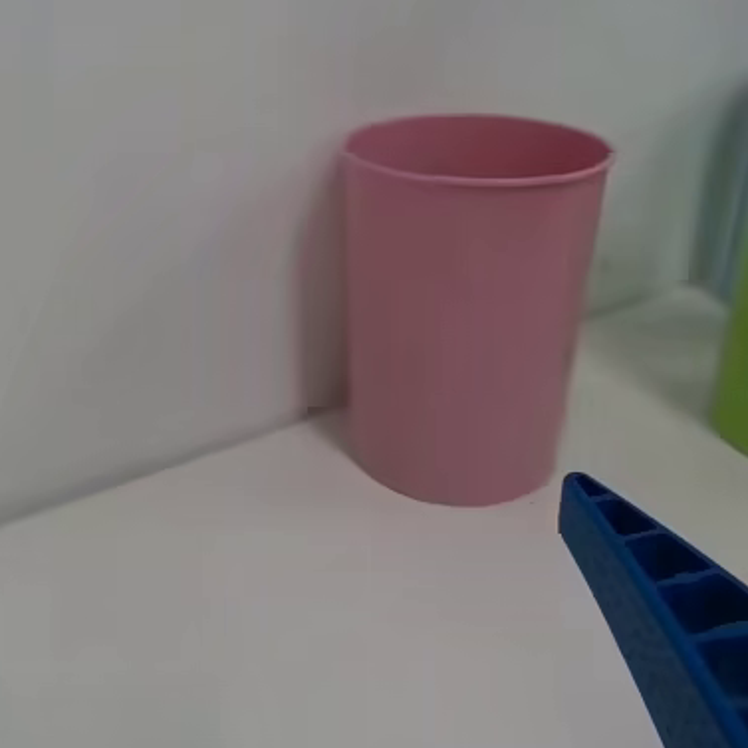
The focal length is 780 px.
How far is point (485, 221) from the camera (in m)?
0.425
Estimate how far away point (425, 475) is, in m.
0.510
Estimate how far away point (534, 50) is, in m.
0.587
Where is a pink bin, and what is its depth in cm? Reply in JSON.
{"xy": [469, 272], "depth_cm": 44.2}
